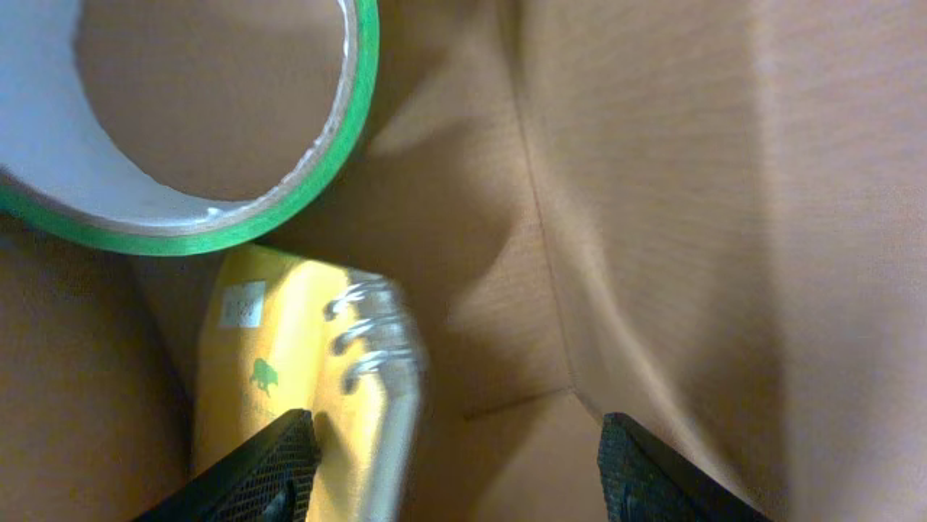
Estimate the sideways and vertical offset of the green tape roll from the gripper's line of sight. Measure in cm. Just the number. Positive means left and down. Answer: [7, -4]
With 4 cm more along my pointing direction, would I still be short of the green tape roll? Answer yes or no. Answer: No
